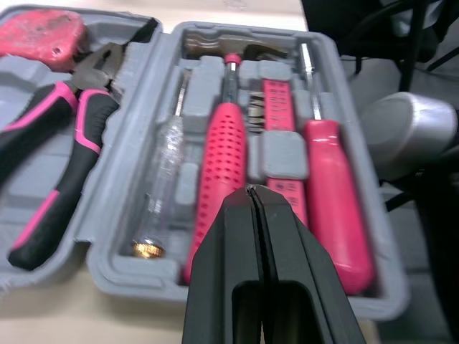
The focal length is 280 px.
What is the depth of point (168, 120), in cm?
15.8
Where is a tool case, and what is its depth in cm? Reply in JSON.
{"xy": [104, 223], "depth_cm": 11.4}
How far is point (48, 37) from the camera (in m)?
0.185
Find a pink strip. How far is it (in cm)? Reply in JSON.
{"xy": [27, 232], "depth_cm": 10.9}
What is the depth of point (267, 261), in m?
0.061
